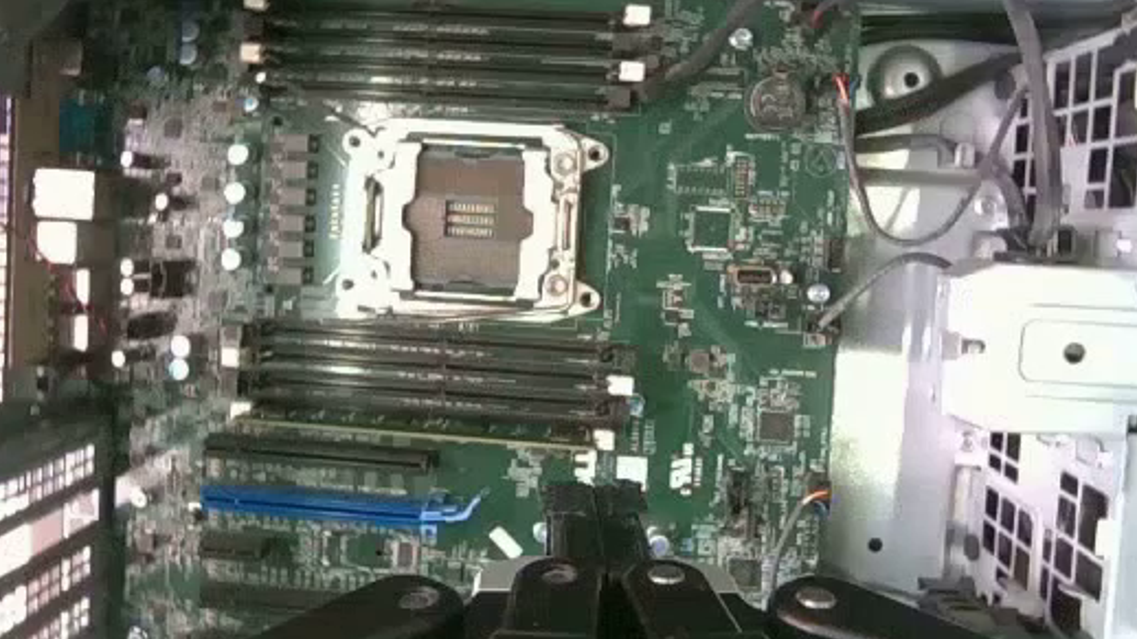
### To grasp the CPU socket, what opening width is needed? Answer in cm. A rough figure will do. Write numbers in words.
Nine centimetres.

### What's the depth of the motherboard in this frame? Answer in cm. A rough figure will do. Write numbers in words.
Thirty-three centimetres.

